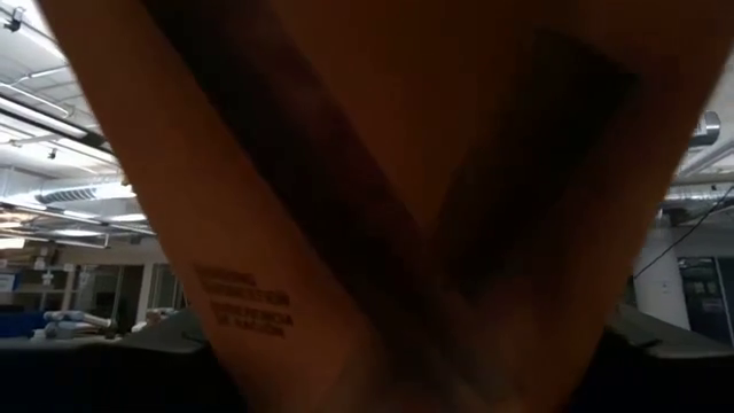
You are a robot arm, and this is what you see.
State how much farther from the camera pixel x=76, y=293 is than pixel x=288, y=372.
377.4 centimetres

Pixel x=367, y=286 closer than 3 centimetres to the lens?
no

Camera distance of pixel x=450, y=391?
6.3 centimetres

